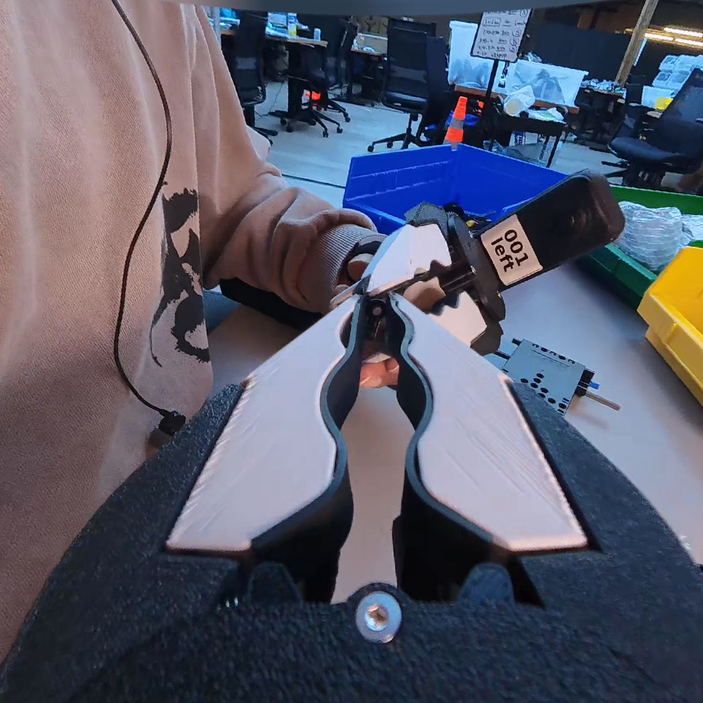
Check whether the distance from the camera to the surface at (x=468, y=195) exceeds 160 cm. no
